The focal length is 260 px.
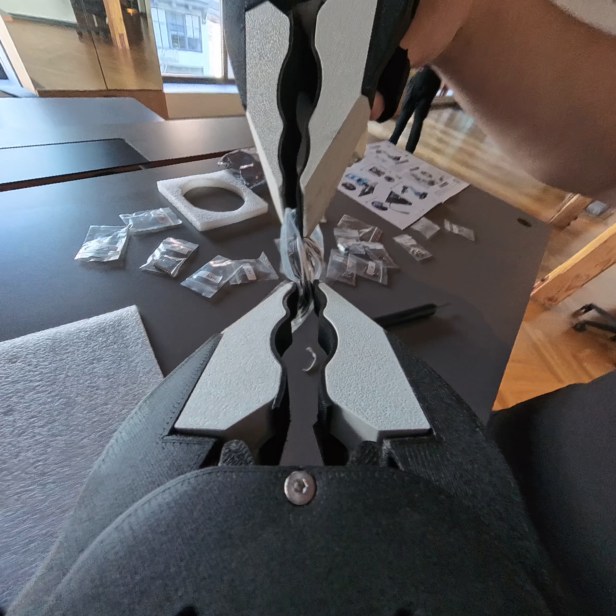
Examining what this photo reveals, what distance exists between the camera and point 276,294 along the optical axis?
0.120m

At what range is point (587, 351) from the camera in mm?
2069

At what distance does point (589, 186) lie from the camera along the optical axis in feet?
0.800

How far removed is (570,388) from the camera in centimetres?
31.0

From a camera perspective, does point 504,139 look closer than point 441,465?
No

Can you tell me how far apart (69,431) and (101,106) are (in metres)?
1.944

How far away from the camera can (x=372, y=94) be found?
0.366ft

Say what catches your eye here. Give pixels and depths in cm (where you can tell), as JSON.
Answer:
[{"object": "small clear plastic bag", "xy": [301, 258]}, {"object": "dark table", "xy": [82, 300], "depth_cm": 24.8}, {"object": "black screwdriver", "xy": [406, 312], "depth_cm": 31.7}]

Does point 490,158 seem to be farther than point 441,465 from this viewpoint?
Yes

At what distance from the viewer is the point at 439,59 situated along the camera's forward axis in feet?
0.610

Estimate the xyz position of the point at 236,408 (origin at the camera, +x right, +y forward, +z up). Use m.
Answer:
(-0.019, 0.069, -0.027)

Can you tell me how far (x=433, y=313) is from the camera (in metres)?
0.339

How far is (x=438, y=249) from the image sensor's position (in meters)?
0.460

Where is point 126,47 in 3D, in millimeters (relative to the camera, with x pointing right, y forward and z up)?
(-1451, 2071, 2083)

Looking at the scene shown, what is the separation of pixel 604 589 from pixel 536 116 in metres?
0.364

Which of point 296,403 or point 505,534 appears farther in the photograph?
point 296,403

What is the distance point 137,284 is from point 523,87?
1.236 feet

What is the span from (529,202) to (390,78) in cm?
536.9
